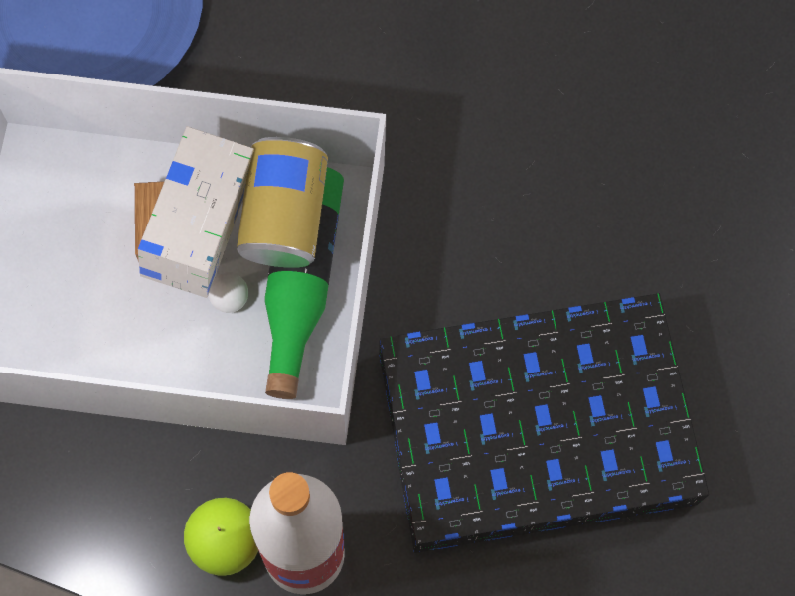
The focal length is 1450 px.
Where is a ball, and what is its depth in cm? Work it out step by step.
Position in the image: (229, 292)
Edge pixels: (222, 311), (236, 274)
Apparent size = √((236 - 222)² + (311 - 274)²) = 40 px
Actual size ≈ 3.9 cm
Distance from the camera = focal length · actual size / apparent size = 1450 · 3.9 / 40 = 141.4 cm
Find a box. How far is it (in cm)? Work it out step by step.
Position in the image: (195, 213)
Edge pixels: (168, 285), (222, 138)
Apparent size = √((222 - 168)² + (285 - 138)²) = 157 px
Actual size ≈ 14.8 cm
Distance from the camera = focal length · actual size / apparent size = 1450 · 14.8 / 157 = 136.7 cm
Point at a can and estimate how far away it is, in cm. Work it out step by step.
Position in the image: (282, 203)
Edge pixels: (273, 265), (291, 138)
Apparent size = √((291 - 273)² + (265 - 138)²) = 128 px
Actual size ≈ 12.2 cm
Distance from the camera = focal length · actual size / apparent size = 1450 · 12.2 / 128 = 138.2 cm
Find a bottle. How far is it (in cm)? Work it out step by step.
Position in the image: (298, 532)
Edge pixels: (251, 532), (342, 532)
Apparent size = 342 - 251 = 91 px
Actual size ≈ 7.4 cm
Distance from the camera = focal length · actual size / apparent size = 1450 · 7.4 / 91 = 117.9 cm
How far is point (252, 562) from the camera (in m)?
1.378
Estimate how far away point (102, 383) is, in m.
1.307
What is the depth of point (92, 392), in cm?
134.0
